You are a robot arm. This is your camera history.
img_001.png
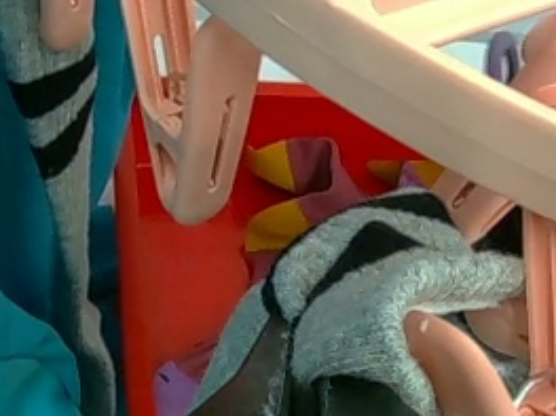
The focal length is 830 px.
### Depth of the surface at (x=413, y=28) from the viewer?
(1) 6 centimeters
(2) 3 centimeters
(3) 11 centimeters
3

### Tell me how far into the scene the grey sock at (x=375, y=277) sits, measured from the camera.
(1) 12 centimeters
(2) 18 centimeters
1

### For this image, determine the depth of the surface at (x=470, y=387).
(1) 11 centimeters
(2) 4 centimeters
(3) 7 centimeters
1

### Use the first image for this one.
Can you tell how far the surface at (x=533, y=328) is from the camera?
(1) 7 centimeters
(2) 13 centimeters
2

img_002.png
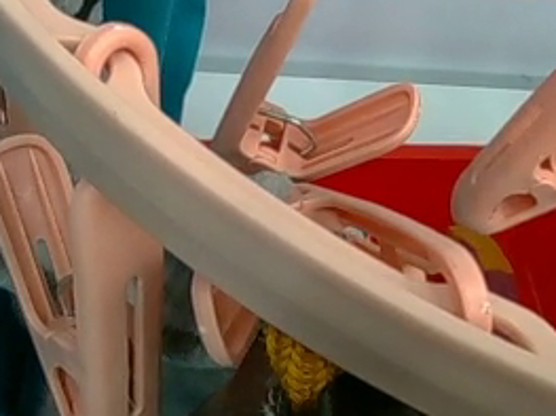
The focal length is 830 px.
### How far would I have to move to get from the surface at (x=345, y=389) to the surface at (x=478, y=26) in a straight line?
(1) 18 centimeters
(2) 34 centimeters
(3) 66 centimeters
3

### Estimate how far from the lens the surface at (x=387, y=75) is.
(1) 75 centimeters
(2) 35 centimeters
1

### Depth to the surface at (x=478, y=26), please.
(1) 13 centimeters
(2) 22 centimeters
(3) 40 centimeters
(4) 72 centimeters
4

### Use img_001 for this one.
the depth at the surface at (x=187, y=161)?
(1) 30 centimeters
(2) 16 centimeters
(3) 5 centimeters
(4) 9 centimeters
2

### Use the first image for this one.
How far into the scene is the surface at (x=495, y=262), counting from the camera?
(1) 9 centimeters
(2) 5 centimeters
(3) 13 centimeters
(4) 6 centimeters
3

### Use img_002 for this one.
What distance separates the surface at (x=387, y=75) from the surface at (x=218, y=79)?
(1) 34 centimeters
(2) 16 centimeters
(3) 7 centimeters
2

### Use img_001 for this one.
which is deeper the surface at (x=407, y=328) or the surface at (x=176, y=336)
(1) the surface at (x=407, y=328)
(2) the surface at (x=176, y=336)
2

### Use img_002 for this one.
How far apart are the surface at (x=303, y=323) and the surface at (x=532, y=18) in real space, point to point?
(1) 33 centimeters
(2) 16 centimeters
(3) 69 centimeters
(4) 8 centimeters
3

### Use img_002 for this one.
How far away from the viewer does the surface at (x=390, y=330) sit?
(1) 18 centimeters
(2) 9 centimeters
2

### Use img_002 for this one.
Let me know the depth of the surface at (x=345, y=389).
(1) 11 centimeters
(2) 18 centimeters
1

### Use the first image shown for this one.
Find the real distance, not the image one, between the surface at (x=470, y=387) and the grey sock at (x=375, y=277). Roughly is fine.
2 centimeters

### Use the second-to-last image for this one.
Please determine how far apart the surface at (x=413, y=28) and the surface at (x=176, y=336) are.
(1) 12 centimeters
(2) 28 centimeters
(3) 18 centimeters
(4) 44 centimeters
4

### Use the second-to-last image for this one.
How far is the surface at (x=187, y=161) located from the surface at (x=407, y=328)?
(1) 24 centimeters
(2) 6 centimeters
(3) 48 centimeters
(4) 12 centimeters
2

